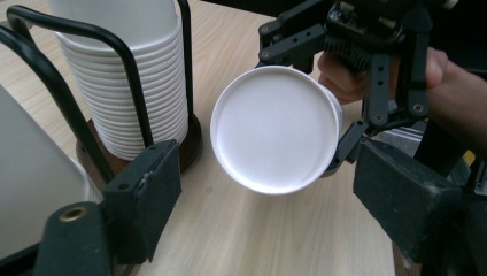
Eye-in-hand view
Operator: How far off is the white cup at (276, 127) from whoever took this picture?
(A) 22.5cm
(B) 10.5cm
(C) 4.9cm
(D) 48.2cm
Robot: B
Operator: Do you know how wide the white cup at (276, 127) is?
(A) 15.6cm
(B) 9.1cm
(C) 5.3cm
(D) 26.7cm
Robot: C
